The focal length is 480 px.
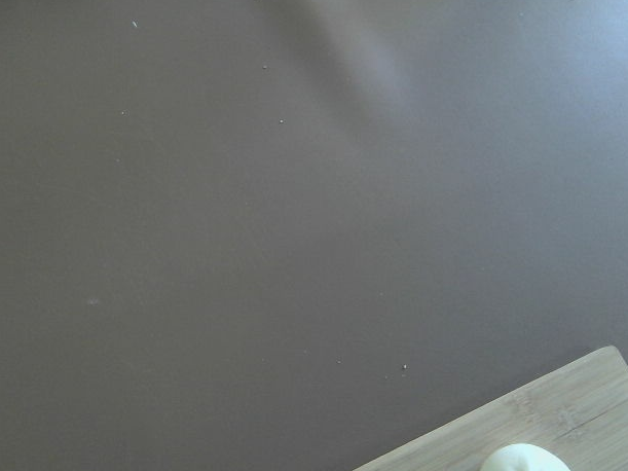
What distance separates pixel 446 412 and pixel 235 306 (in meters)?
0.15

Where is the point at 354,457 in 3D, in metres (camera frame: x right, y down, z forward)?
(0.025, 0.136, 0.294)

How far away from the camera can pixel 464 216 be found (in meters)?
0.37

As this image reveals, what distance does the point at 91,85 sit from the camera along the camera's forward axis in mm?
381

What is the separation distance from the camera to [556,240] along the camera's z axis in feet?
1.23

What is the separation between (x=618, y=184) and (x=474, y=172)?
12.8cm

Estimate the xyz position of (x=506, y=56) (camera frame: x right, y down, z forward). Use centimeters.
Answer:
(18.2, -17.0, 45.4)

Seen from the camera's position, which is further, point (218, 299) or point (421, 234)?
point (421, 234)

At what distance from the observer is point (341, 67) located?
1.385ft

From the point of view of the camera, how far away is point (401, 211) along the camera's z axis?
1.213ft

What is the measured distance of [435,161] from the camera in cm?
39.3

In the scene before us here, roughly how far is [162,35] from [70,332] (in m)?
0.26

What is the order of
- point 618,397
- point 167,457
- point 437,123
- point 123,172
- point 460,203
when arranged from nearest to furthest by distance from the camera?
1. point 167,457
2. point 618,397
3. point 123,172
4. point 460,203
5. point 437,123

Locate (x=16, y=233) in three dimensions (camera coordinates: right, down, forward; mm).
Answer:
(-203, -1, 325)

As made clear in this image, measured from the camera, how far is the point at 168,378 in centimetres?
29.9

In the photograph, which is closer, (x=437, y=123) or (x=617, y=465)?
(x=617, y=465)

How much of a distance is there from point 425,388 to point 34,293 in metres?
0.26

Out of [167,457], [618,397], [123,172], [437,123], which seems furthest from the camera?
[437,123]

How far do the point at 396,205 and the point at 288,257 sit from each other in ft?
0.31

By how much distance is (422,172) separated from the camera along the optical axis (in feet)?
1.27

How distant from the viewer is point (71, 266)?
0.32m

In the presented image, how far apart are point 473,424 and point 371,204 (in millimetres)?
168

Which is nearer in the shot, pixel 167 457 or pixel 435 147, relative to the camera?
pixel 167 457
